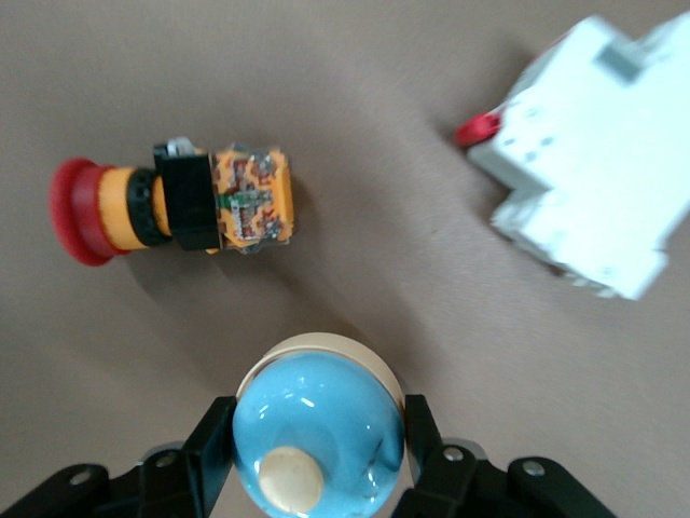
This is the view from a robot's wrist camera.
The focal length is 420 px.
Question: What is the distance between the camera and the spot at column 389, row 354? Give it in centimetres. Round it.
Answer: The depth is 17 centimetres.

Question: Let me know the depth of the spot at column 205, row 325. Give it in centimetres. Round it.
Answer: Its depth is about 17 centimetres.

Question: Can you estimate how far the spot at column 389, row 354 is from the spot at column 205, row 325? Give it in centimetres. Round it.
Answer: About 8 centimetres, straight-line.

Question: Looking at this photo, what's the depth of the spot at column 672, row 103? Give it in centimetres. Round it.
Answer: The camera is 12 centimetres from the spot at column 672, row 103.

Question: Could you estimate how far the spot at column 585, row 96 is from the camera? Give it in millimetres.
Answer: The camera is 123 millimetres from the spot at column 585, row 96.

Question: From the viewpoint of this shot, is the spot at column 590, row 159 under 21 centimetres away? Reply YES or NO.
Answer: YES.

